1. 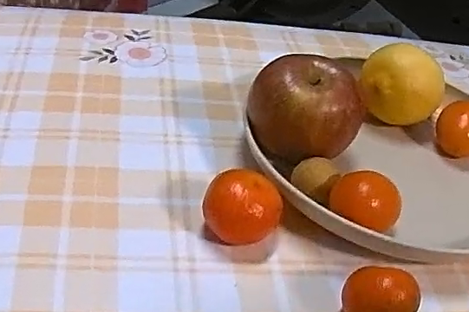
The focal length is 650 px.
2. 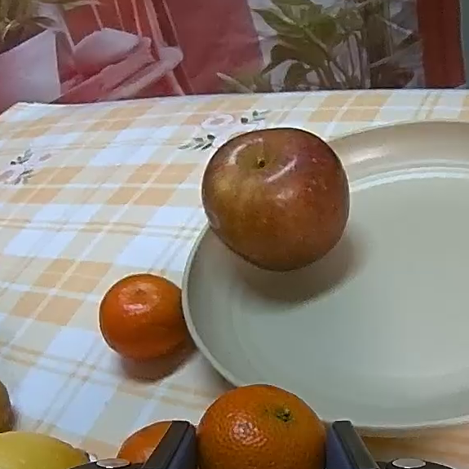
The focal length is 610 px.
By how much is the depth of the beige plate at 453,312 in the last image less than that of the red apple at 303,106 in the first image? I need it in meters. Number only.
0.100

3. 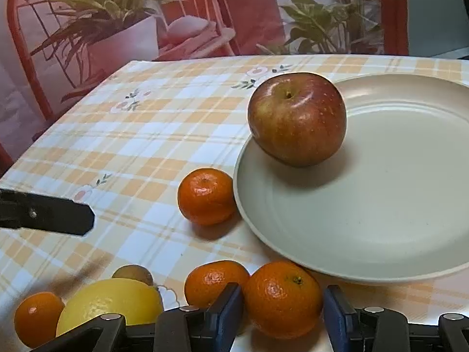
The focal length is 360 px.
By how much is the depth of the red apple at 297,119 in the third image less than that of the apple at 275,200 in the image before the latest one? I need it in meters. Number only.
0.033

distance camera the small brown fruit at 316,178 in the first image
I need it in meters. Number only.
0.342

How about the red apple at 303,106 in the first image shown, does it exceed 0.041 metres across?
yes

